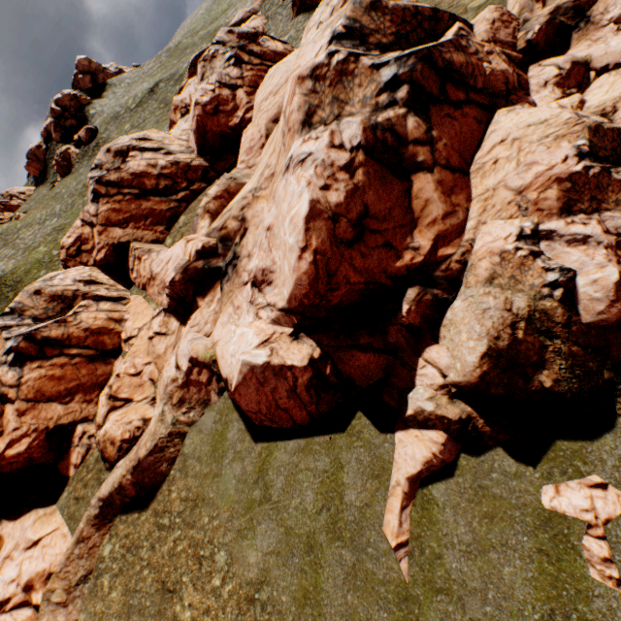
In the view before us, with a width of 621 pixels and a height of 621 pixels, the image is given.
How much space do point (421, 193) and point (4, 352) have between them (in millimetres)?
27430

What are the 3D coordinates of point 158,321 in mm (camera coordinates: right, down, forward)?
(-10240, 752, 20938)

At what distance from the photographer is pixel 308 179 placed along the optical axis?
10.9 meters

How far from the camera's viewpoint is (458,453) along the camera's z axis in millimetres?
9234

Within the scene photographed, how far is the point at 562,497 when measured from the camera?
25.4ft

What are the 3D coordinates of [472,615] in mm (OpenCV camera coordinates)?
(4000, 7555, 7688)

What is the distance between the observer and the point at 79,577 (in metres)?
15.0

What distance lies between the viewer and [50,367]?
826 inches

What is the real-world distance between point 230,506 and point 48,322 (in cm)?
1950

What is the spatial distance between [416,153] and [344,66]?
16.0ft

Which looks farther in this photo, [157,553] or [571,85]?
[157,553]

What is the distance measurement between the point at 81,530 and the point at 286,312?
1561cm

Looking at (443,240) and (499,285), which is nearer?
(499,285)

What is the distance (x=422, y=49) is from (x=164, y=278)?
19.3m

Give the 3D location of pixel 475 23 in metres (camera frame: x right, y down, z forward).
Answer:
(7.46, -12.93, 14.00)

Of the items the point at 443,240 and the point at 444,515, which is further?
the point at 443,240

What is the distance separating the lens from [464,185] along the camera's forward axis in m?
10.8

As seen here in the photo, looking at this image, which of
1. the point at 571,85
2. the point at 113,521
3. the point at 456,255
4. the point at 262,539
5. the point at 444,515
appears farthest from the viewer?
the point at 113,521

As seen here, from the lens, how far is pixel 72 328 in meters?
22.3

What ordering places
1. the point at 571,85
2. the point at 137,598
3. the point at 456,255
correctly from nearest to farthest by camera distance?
the point at 456,255
the point at 571,85
the point at 137,598

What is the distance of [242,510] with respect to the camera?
1223cm

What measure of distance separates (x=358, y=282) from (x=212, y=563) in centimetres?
1204

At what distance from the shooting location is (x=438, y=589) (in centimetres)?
820
